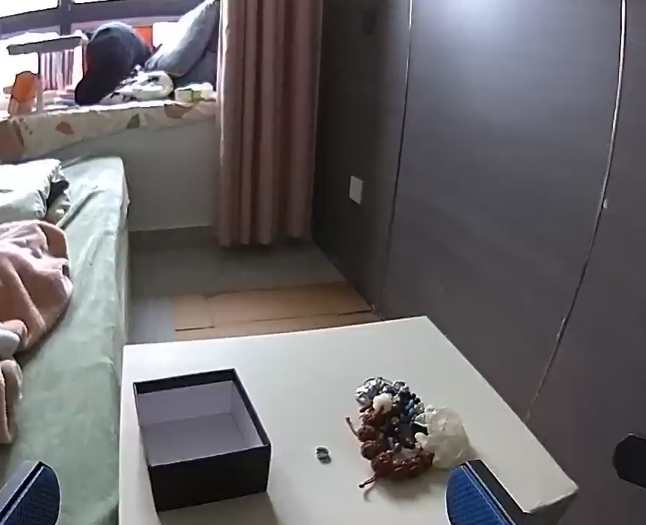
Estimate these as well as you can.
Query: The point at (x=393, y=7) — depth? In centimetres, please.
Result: 132 centimeters.
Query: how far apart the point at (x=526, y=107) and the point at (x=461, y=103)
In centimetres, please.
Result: 24 centimeters.
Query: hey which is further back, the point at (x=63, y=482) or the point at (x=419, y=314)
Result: The point at (x=419, y=314).
